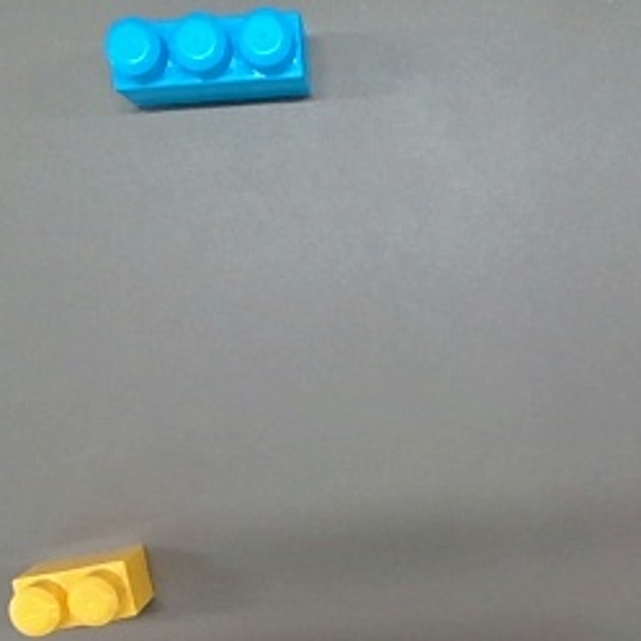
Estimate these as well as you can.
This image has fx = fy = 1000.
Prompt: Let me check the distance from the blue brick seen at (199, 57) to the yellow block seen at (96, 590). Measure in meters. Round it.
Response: Straight line: 0.27 meters.

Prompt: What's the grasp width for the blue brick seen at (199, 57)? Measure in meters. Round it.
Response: roughly 0.04 meters

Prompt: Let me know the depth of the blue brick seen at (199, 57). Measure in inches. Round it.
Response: Around 19 inches.

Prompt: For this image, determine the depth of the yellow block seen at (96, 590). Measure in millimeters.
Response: I'd say 515 millimeters.

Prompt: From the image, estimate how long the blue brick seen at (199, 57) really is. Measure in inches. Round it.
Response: around 4 inches

